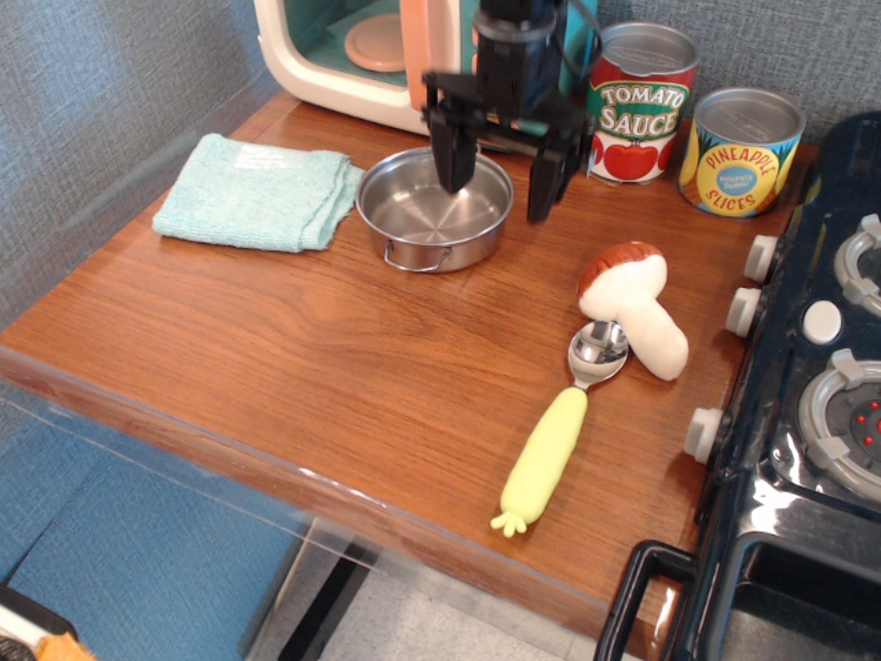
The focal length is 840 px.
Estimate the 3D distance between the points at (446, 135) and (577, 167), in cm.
7.4
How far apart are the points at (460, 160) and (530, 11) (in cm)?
10.7
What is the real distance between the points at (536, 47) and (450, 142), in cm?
7.5
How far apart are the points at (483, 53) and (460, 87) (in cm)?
3.5
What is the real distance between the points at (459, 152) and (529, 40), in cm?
9.0
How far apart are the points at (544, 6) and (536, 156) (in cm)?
7.4
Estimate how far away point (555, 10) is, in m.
0.412
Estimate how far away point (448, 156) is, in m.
0.465
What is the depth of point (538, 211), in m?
0.459
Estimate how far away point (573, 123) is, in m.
0.423
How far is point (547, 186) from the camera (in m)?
0.443
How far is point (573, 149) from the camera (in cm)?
43.8
